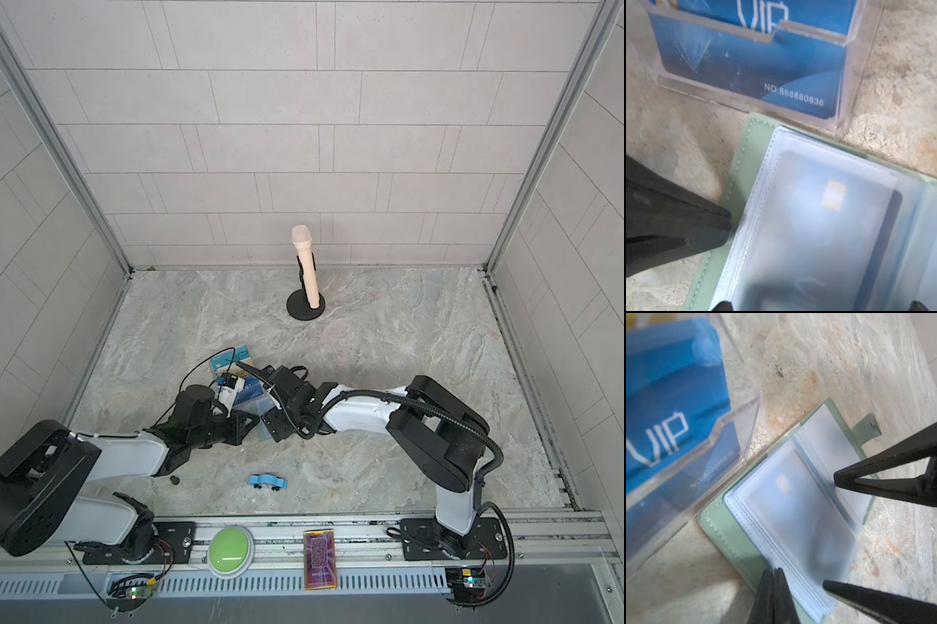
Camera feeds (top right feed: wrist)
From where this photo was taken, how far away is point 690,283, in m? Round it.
About 0.12 m.
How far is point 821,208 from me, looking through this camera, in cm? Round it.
Estimated at 10 cm.
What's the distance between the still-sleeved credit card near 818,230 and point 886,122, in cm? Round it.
6 cm or so.
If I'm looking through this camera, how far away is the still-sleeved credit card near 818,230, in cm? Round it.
Looks like 10 cm.
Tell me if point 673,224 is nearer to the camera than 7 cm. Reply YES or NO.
NO.
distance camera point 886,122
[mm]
That's 107 mm.
